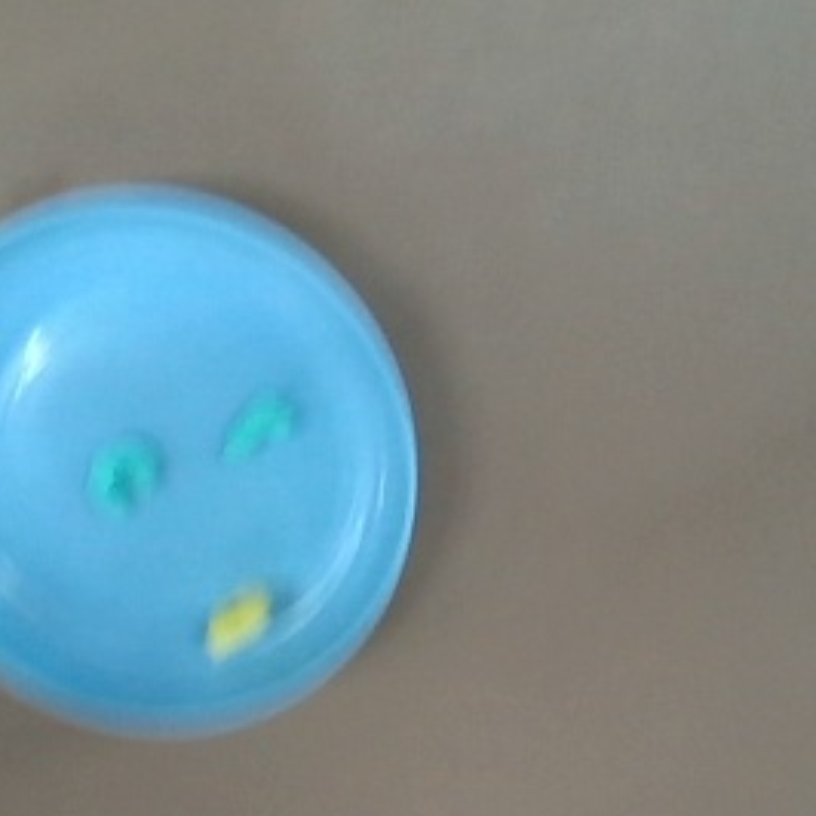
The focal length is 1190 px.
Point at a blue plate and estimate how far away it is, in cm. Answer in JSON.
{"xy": [148, 458], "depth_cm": 44.6}
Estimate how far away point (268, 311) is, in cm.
42.2
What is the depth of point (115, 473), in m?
0.449
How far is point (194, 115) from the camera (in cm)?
41.0
